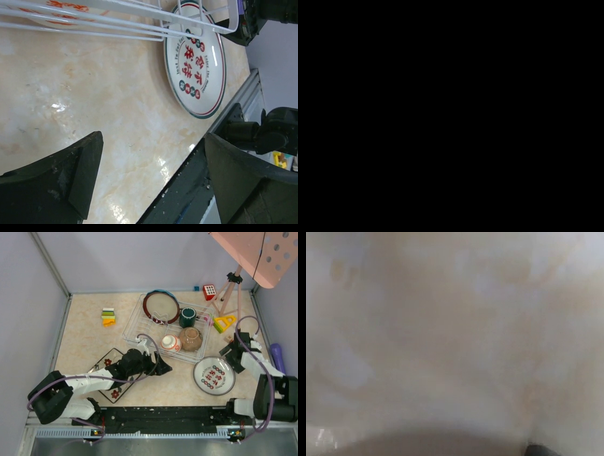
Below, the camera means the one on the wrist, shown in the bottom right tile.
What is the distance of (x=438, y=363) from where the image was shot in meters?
0.14

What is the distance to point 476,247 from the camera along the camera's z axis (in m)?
0.13

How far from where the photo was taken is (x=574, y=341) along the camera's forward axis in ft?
0.46

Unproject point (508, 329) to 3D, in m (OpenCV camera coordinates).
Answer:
(0.015, -0.004, 0.139)

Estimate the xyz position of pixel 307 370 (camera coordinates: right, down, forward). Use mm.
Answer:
(-49, 9, 149)

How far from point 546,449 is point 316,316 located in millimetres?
81

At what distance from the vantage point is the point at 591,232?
0.427 ft

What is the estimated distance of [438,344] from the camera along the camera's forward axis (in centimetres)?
14.3

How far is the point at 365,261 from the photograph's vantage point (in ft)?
0.45

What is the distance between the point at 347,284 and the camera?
14.0 cm

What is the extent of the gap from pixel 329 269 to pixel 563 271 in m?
0.07

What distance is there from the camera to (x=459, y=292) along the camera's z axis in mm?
138

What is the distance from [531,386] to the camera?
144 millimetres

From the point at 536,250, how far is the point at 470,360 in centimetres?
3.7

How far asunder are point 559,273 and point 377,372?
62mm

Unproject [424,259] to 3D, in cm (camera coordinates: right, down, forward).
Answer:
(-0.9, -2.4, 13.6)
